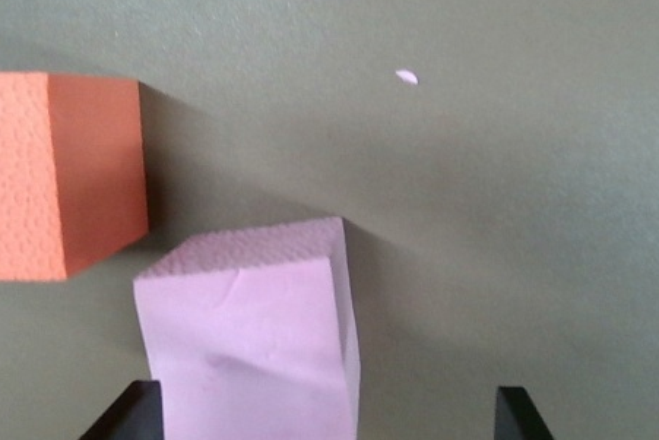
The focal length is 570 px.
Must the jaws be moved left so they line up with the red-orange block seen at 18,165? Answer yes or no. -> Yes
Could you tell me how far to the left or right the pink block seen at 246,312 is from the fingers? Report lengths in inches. -> Should be 1 in left.
